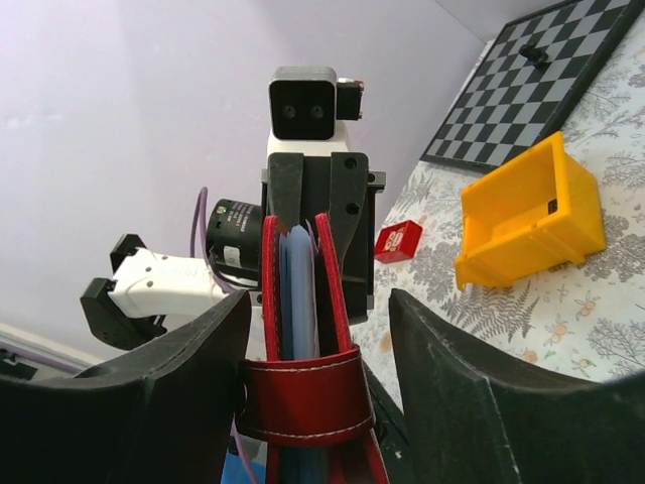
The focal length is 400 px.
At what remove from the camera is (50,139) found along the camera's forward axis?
73.4 centimetres

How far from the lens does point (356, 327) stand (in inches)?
30.18

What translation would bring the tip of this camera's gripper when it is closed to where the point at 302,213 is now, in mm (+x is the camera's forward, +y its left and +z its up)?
(83, 10, 39)

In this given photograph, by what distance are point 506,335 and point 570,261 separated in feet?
0.35

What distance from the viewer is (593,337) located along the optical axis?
36.6 centimetres

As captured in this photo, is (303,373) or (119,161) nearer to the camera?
(303,373)

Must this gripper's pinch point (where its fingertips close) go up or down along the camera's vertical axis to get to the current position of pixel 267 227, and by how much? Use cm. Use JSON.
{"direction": "up", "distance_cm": 2.6}

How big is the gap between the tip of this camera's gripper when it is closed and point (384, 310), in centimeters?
57.9

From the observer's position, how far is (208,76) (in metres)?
0.78

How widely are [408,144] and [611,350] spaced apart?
0.65 metres

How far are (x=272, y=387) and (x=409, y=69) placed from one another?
90.4 cm

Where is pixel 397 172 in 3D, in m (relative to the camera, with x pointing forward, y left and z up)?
(0.916, -0.173, 0.169)

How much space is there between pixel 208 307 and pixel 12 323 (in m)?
0.62

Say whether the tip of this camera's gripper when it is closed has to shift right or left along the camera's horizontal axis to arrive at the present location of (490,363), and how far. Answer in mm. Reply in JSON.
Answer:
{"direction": "right", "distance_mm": 35}

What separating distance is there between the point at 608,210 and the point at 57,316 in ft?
3.08

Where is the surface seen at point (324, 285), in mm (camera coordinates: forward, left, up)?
(134, 0, -13)

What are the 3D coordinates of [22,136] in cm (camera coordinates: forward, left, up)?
(72.3, 55.6, 20.3)

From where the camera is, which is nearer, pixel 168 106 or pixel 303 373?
pixel 303 373

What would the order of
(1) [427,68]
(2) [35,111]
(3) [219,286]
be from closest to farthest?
(3) [219,286], (2) [35,111], (1) [427,68]

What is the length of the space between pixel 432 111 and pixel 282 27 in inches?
14.86

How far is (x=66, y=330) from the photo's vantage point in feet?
2.63

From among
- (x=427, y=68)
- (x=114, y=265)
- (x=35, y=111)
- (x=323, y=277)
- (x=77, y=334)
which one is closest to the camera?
(x=323, y=277)

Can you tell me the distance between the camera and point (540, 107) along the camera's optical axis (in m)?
0.56

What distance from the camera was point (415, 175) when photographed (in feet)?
2.83

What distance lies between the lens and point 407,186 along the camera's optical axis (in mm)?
872

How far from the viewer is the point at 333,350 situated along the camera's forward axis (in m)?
0.13
